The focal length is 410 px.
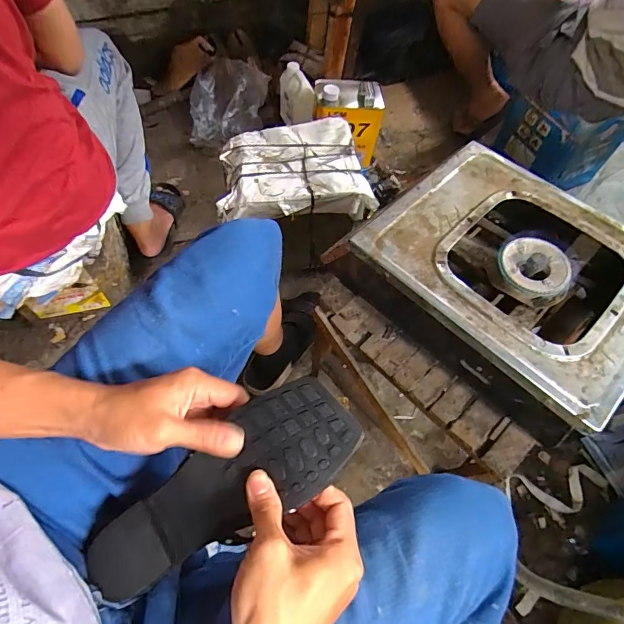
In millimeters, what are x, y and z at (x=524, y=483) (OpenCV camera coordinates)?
(422, 341, 823)

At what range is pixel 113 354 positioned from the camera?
38.7cm

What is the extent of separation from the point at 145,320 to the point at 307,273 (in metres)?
0.664

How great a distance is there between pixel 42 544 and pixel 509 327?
47.2 cm

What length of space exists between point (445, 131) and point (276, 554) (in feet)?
4.523

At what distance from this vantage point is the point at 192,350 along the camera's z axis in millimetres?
423

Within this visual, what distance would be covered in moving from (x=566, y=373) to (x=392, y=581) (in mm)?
277

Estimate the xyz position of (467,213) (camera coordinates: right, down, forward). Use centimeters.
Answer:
(20.4, -13.0, 54.5)

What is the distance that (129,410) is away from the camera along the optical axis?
1.055ft

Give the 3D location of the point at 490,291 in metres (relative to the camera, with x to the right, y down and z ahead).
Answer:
(0.265, -0.030, 0.616)

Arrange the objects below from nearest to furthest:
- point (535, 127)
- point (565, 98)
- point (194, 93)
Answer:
1. point (565, 98)
2. point (535, 127)
3. point (194, 93)

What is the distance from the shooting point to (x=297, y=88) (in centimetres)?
114.0

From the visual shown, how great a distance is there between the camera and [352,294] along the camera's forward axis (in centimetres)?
59.7

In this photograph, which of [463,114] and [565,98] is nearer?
[565,98]

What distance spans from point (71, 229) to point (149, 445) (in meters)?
0.479

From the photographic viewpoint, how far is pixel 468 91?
120.3 centimetres

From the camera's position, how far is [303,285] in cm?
105.2

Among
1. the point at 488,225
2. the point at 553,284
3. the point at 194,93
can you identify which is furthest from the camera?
the point at 194,93

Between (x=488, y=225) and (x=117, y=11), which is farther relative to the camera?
(x=117, y=11)

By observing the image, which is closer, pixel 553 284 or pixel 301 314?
pixel 553 284

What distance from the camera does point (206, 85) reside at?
122.9 centimetres

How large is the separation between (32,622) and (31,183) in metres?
0.534

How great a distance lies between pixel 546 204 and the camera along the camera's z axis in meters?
0.553
